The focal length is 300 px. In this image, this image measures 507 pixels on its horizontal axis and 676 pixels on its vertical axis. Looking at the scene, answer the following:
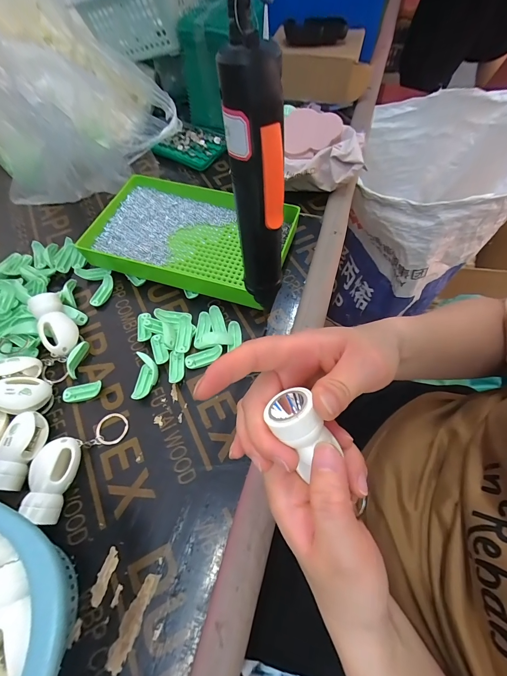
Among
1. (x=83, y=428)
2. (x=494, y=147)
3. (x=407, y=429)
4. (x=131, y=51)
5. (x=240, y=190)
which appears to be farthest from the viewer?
(x=494, y=147)

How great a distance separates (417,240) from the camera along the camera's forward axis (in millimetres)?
477

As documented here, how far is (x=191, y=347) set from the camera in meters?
0.33

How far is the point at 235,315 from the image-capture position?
35.7 centimetres

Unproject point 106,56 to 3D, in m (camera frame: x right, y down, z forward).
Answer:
(-0.226, -0.433, 0.461)

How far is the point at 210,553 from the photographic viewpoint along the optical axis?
24.3cm

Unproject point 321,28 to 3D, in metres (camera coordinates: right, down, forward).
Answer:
(0.114, -0.516, 0.500)

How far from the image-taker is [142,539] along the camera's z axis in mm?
249

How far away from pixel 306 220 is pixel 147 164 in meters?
0.29

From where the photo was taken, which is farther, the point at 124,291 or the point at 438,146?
the point at 438,146

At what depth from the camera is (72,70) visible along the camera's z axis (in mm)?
384

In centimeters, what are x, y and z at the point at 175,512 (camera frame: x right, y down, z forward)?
(-6.8, 15.0, 25.8)

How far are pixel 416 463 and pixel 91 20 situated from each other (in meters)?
0.74

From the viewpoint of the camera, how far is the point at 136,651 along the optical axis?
0.710ft

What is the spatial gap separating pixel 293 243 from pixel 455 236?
0.28 metres

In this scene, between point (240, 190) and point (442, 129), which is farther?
point (442, 129)

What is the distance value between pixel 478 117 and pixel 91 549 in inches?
32.59

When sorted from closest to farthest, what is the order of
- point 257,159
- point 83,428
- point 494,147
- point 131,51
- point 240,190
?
point 257,159 < point 240,190 < point 83,428 < point 131,51 < point 494,147

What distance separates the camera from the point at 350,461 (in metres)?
0.19

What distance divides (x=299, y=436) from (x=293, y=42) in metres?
0.71

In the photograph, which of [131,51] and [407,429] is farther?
[131,51]

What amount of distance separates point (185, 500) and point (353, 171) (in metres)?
0.43

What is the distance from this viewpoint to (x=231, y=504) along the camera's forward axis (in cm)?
26.0
